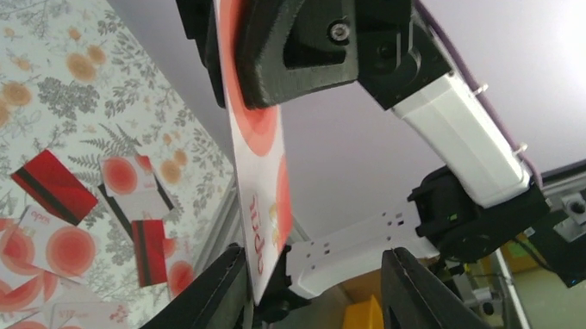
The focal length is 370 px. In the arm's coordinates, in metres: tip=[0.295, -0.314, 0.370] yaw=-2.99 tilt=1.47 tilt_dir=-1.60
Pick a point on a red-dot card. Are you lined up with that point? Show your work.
Red-dot card: pixel (50, 245)
Spot straight below the gripper: below the image
Error right in the image ≈ 0.066 m
Error up in the image ≈ 0.177 m
Image right, in the arm's axes = (cos(yaw), sin(yaw)) = (cos(-2.99), sin(-2.99)) = (-0.989, -0.151)
Image up, in the arm's axes = (-sin(yaw), cos(yaw)) = (0.151, -0.989)
Move = error right * image right + error up * image up = 0.066 * (-0.989, -0.151) + 0.177 * (0.151, -0.989) = (-0.039, -0.185) m
Goal = tip + move = (0.295, -0.314) + (-0.039, -0.185) = (0.256, -0.499) m
Length of the move = sqrt((-0.039)^2 + (-0.185)^2) = 0.189 m
Lined up (within 0.02 m)? 0.189 >= 0.02, so no
